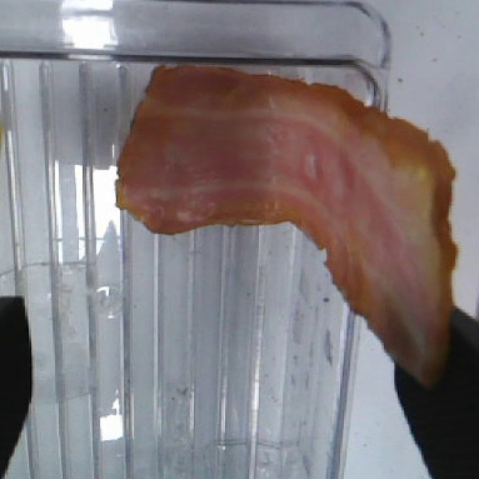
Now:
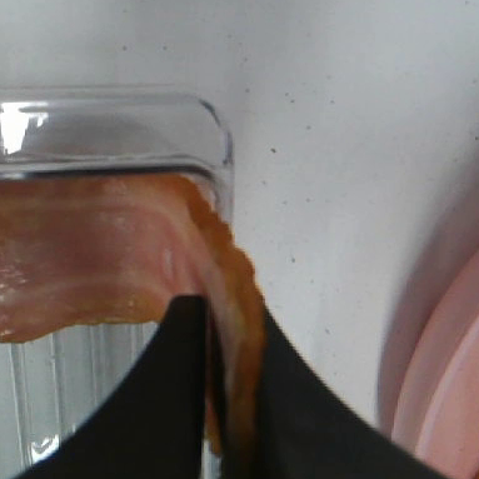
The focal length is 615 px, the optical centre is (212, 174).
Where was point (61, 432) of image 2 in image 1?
[191, 322]
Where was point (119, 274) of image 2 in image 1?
[261, 178]
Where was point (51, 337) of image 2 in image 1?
[192, 234]
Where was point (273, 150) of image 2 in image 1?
[399, 80]
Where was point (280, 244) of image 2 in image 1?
hidden
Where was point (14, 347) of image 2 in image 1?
[160, 241]
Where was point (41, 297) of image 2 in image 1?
[191, 193]
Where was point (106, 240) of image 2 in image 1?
[250, 147]
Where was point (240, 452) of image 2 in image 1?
on the gripper
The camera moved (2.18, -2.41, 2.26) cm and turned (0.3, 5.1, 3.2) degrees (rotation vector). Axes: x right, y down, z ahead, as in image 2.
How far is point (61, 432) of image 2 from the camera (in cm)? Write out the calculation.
Same point in image 1: (191, 322)
Lens distortion: small
With the camera's turn undone = (191, 322) rotated by (-0.3, -5.1, -3.2) degrees = (144, 329)
Shift in y = 329 − 432 = -103 px
Pixels from centre = 329 − 174 = 155 px
Depth = (focal length × move down − pixels from centre × move ahead) ÷ shift = (615 × (-2.41) − 155 × 2.26) ÷ (-103) = (-1482.15 − 350.3) ÷ (-103) = -1832.45 ÷ (-103) = 17.8 cm
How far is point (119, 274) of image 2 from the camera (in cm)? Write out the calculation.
Same point in image 1: (261, 178)
Lens distortion: small
With the camera's turn undone = (261, 178) rotated by (-0.3, -5.1, -3.2) degrees = (206, 180)
Shift in y = 180 − 274 = -94 px
Pixels from centre = 180 − 174 = 6 px
Depth = (focal length × move down − pixels from centre × move ahead) ÷ shift = (615 × (-2.41) − 6 × 2.26) ÷ (-94) = (-1482.15 − 13.56) ÷ (-94) = -1495.71 ÷ (-94) = 15.9 cm
